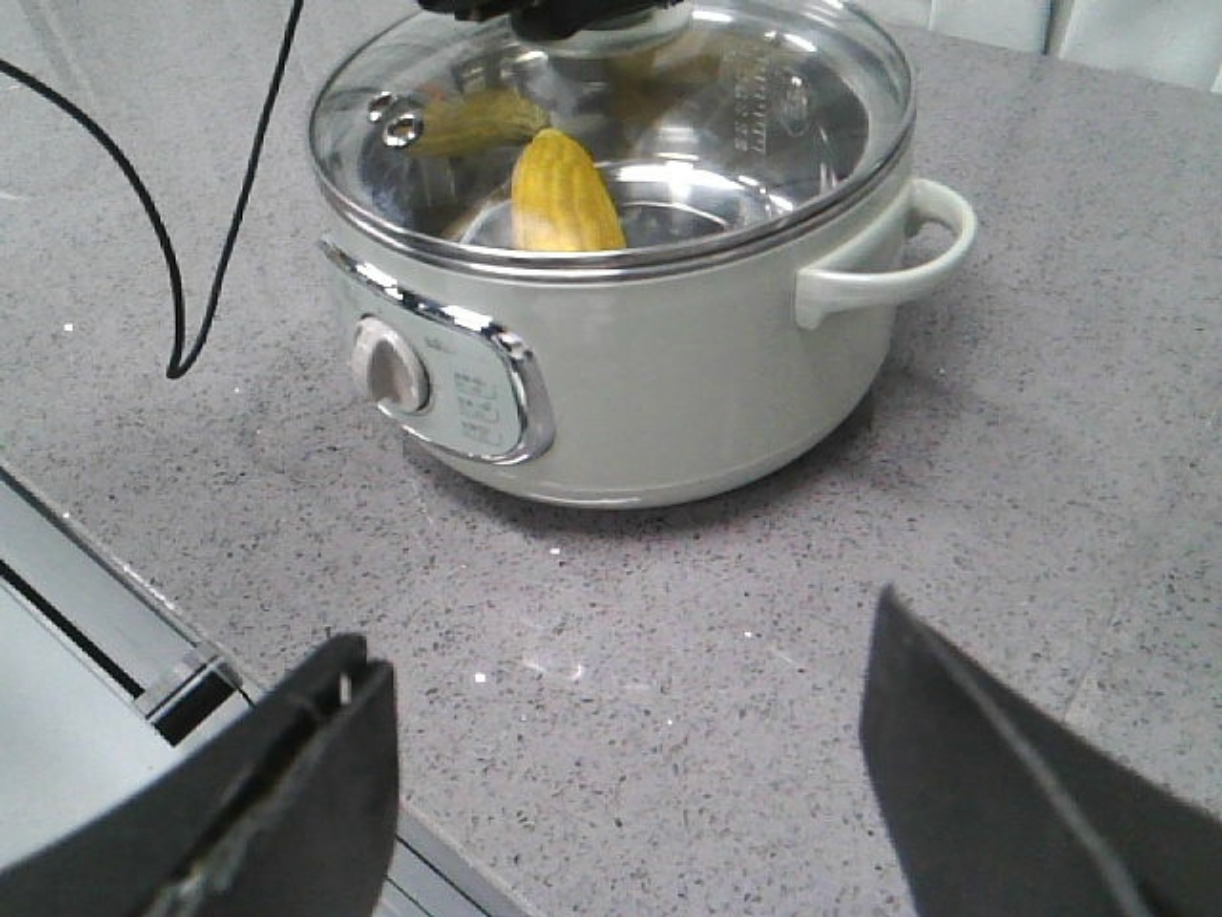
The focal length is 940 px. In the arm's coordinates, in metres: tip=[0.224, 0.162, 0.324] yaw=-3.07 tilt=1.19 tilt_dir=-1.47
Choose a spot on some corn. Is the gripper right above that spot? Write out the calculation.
Corn: at (562, 205)
Where the gripper would land: below the image
Gap right in the image ≈ -0.031 m
Gap up in the image ≈ 0.303 m
Image right, in the arm's axes = (cos(yaw), sin(yaw)) = (cos(-3.07), sin(-3.07)) = (-0.997, -0.072)
Image up, in the arm's axes = (-sin(yaw), cos(yaw)) = (0.072, -0.997)
Move = gap right · image right + gap up · image up = -0.031 · (-0.997, -0.072) + 0.303 · (0.072, -0.997) = (0.053, -0.300) m
New position = tip + move = (0.224, 0.162) + (0.053, -0.300) = (0.277, -0.138) m
Length of the move = √(0.053² + (-0.300)²) = 0.305 m
Lined up (within 0.02 m)? 0.305 ≥ 0.02, so no
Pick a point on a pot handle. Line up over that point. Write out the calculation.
Pot handle: at (825, 291)
Where the gripper would land: below the image
Gap right in the image ≈ 0.062 m
Gap up in the image ≈ 0.200 m
Image right, in the arm's axes = (cos(yaw), sin(yaw)) = (cos(-3.07), sin(-3.07)) = (-0.997, -0.072)
Image up, in the arm's axes = (-sin(yaw), cos(yaw)) = (0.072, -0.997)
Move = gap right · image right + gap up · image up = 0.062 · (-0.997, -0.072) + 0.200 · (0.072, -0.997) = (-0.047, -0.204) m
New position = tip + move = (0.224, 0.162) + (-0.047, -0.204) = (0.177, -0.042) m
Length of the move = √((-0.047)² + (-0.204)²) = 0.209 m
Lined up to begin with (within 0.02 m)? 0.209 ≥ 0.02, so no
